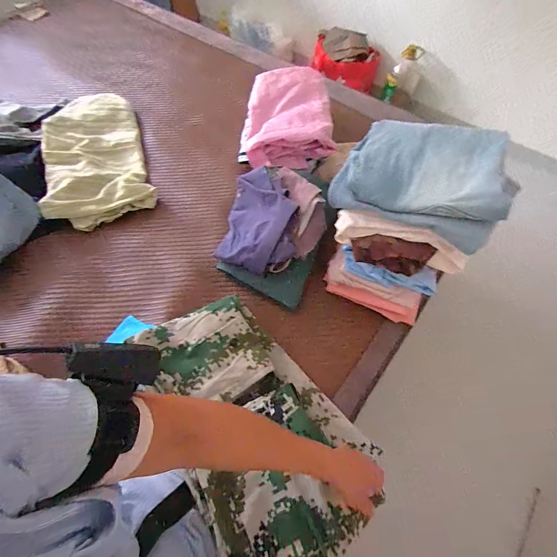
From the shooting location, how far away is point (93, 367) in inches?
10.69

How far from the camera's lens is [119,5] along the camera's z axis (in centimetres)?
127.3

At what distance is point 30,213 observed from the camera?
690 mm

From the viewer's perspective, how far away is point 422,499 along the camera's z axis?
43.18 inches

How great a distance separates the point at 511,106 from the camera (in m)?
1.724

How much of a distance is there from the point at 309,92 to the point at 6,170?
73.7 cm

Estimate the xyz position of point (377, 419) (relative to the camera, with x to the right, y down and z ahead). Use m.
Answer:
(0.409, 0.583, 1.343)

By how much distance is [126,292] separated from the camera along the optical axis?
68.1cm

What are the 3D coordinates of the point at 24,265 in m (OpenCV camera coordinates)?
(-0.519, -0.027, 0.663)

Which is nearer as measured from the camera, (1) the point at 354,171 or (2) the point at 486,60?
(1) the point at 354,171

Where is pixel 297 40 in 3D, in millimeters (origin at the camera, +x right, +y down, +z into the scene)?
(110, -1409, 1918)

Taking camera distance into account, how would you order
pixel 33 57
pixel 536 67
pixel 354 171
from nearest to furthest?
1. pixel 354 171
2. pixel 33 57
3. pixel 536 67

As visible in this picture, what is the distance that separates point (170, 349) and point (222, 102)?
0.994 meters

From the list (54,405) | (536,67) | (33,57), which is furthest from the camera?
(536,67)

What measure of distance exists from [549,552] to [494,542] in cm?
14.0

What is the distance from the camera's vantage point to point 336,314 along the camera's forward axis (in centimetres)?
63.9

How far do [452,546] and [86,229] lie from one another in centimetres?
131.5

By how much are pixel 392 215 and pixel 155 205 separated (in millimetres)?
531

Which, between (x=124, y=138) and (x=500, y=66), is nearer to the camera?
(x=124, y=138)

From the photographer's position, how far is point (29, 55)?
1078mm

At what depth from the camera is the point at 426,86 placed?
179.2 centimetres

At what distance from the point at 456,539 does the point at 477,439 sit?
308mm

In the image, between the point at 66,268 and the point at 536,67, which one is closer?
the point at 66,268
